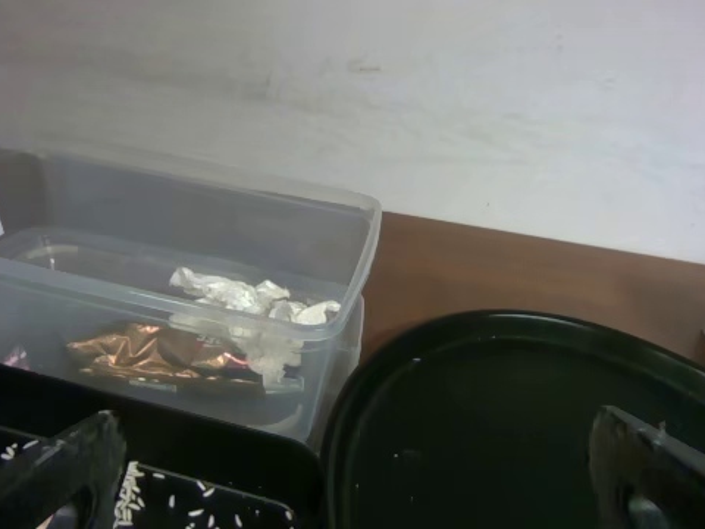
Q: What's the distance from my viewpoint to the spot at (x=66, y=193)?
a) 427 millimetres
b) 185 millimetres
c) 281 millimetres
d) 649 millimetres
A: a)
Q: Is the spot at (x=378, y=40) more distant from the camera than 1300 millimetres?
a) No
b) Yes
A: a)
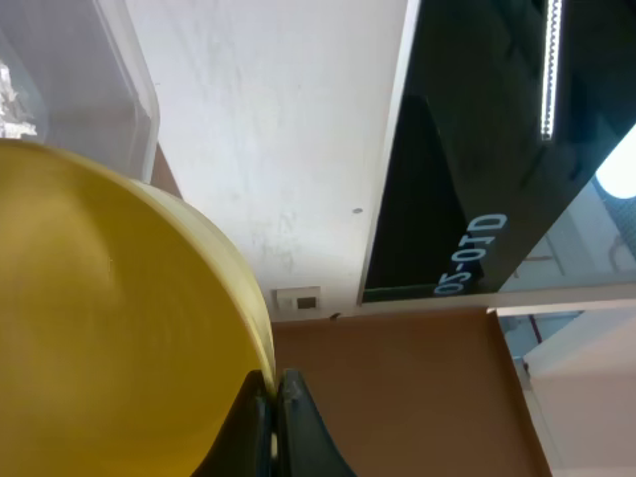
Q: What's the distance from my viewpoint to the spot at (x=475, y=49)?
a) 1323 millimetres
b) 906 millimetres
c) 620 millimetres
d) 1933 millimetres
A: c)
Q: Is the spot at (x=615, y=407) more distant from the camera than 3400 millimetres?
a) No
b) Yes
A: a)
